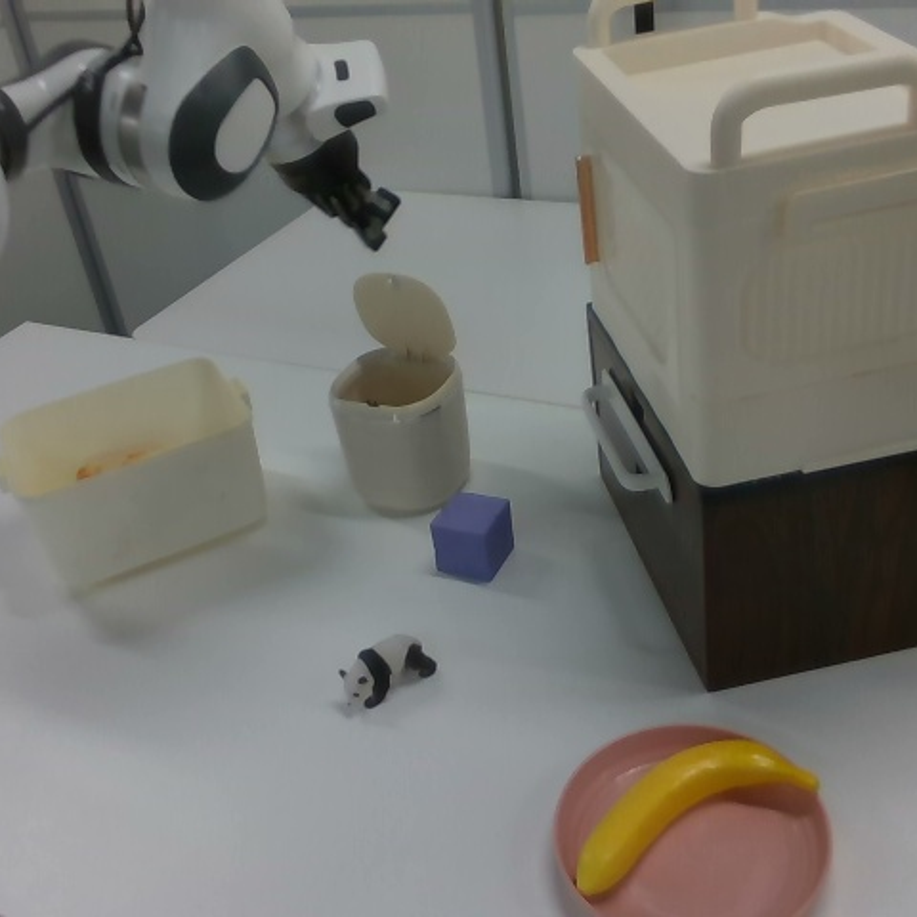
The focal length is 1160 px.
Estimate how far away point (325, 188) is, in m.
0.99
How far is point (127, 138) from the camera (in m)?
0.83
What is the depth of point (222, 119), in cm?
81.6
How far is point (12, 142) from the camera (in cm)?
81.3
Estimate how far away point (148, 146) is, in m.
0.82
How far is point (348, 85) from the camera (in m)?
0.92
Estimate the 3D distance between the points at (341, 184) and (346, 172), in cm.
1.1
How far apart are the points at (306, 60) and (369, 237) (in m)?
0.23
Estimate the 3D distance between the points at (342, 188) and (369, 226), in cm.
5.7
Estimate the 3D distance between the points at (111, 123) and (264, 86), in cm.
11.2
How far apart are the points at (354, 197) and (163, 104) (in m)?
0.24
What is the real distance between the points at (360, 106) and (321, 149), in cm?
5.8
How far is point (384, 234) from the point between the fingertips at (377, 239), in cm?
1.9
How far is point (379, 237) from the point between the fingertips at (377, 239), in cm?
2.1
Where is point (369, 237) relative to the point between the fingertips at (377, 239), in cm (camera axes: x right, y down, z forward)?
-0.6, 0.2, -2.1
